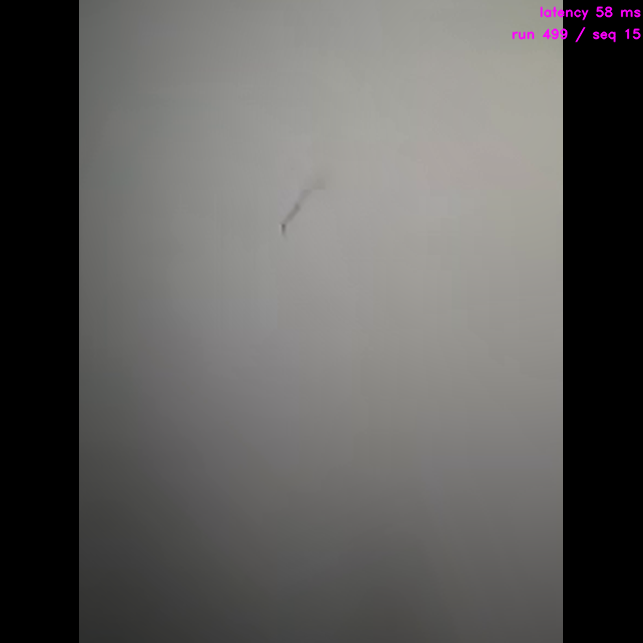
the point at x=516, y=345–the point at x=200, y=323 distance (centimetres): 12.8
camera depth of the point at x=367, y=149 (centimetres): 35.1
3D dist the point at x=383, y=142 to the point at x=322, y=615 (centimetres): 18.7
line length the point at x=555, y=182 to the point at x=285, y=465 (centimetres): 16.8
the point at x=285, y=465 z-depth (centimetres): 32.0
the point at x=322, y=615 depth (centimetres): 31.3
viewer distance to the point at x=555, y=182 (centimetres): 36.6
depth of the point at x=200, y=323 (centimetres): 32.2
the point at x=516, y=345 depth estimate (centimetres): 34.9
